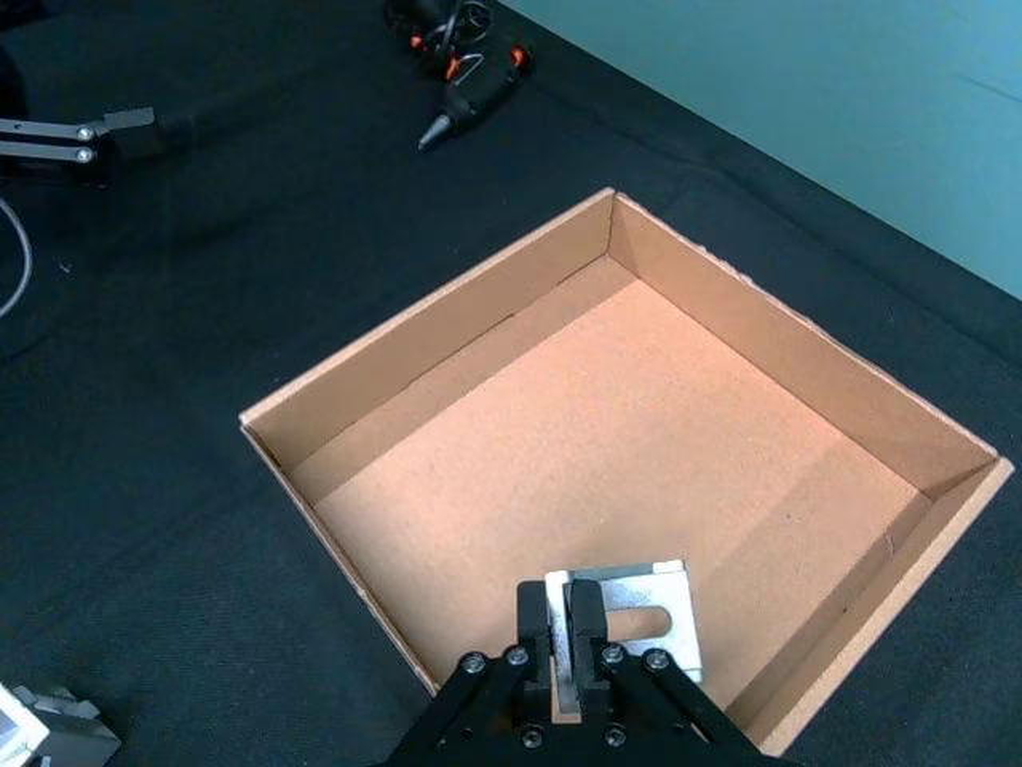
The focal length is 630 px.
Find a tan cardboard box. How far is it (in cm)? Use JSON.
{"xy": [601, 400], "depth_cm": 28.5}
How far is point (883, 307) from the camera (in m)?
0.314
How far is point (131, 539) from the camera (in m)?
0.252
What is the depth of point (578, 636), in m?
0.140
